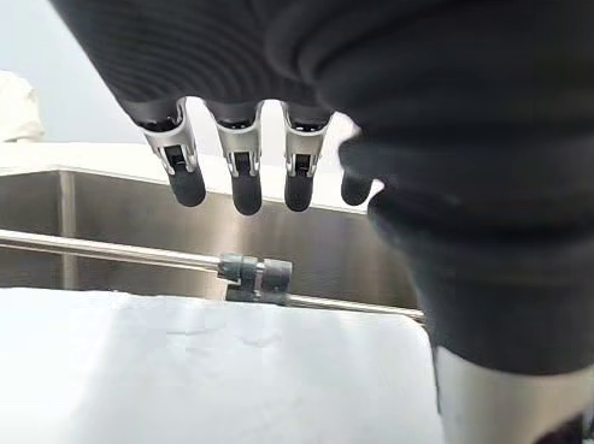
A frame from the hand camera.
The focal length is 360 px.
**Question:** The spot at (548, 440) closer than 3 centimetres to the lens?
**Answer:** No.

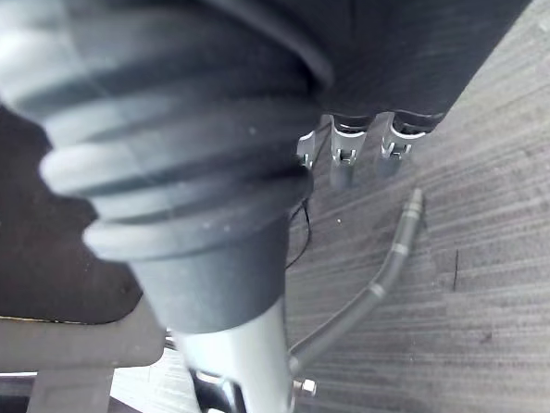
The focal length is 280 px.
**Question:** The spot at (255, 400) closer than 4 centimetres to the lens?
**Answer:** No.

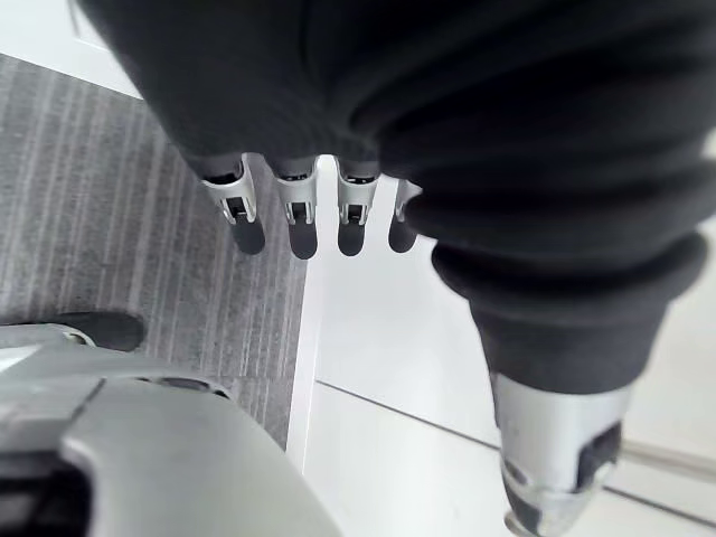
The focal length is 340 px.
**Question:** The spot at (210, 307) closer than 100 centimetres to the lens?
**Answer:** Yes.

